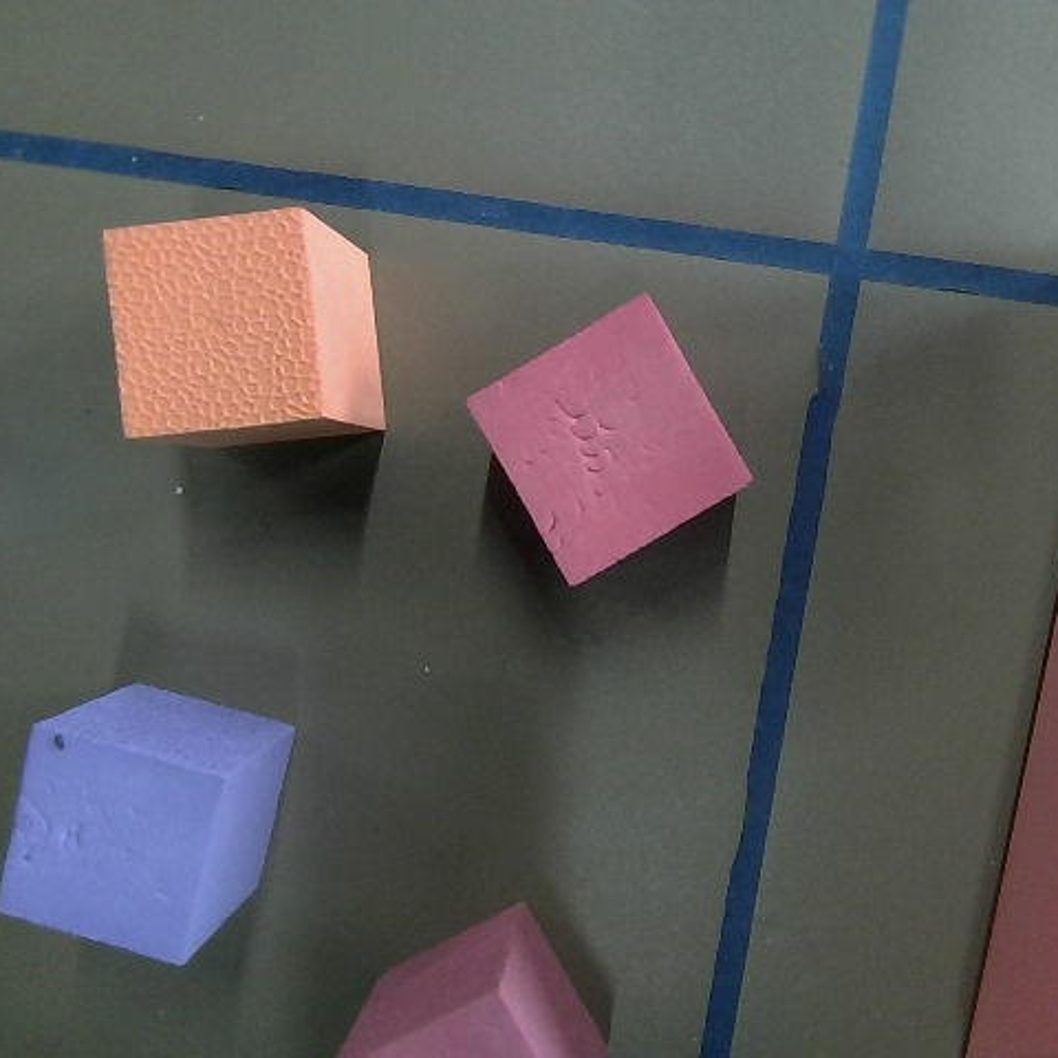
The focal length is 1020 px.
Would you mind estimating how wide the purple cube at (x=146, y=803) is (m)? Roughly 0.080 m.
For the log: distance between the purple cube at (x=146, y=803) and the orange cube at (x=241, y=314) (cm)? Roughly 14.6 cm.
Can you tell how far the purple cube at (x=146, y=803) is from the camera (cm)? Roughly 30.0 cm.
